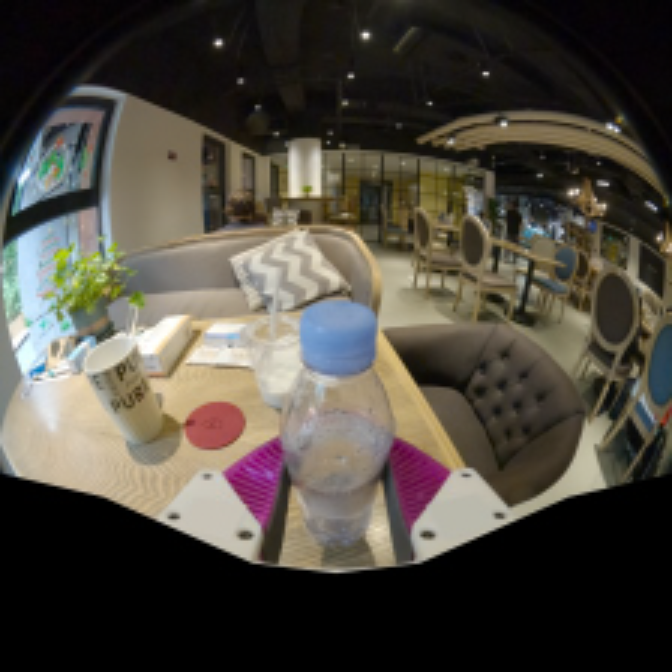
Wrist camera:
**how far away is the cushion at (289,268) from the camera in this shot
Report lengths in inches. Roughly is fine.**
48 in

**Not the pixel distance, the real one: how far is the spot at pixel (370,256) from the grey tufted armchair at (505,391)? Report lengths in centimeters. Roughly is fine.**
82 cm

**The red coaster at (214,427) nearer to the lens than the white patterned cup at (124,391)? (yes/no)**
No

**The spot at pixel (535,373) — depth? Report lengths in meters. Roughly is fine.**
0.51 m

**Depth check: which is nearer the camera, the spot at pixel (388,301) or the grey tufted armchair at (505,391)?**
The grey tufted armchair at (505,391)

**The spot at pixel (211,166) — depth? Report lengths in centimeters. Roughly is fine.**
305 cm

